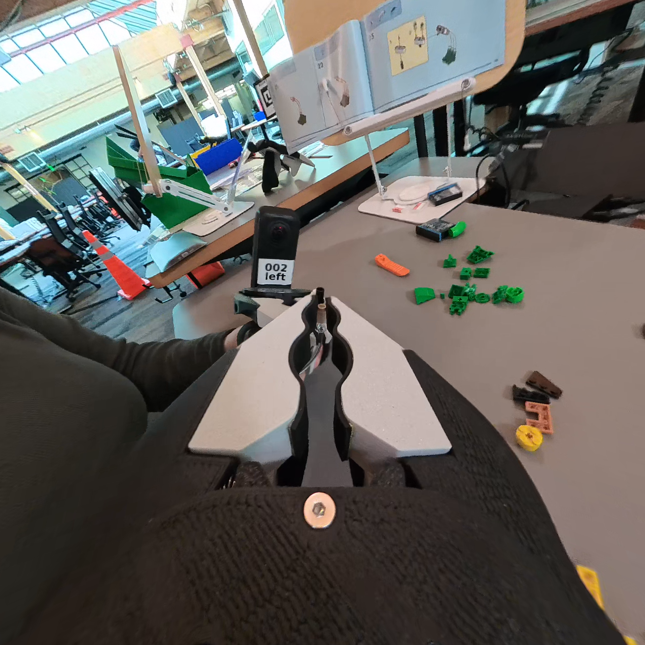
Query: What is the true 3D distance from point (396, 222) to point (423, 423)?
(A) 170.2 cm
(B) 53.2 cm
(C) 115.5 cm
(D) 78.4 cm
Result: (B)
Query: What's the depth to point (578, 425)?
(A) 46.6 cm
(B) 20.8 cm
(C) 31.2 cm
Result: (B)
Query: Who's farther from the camera here, point (525, 388) or point (423, 423)?
(A) point (423, 423)
(B) point (525, 388)
Result: (B)
Query: what is distance of point (29, 52) to the camera
(A) 1620.3 cm
(B) 424.2 cm
(C) 829.1 cm
(D) 217.0 cm
Result: (B)
Query: How far apart are point (113, 293) and point (525, 388) in real space, point to point?
(A) 204.1 cm
(B) 823.1 cm
(C) 409.9 cm
(D) 1652.7 cm
Result: (C)
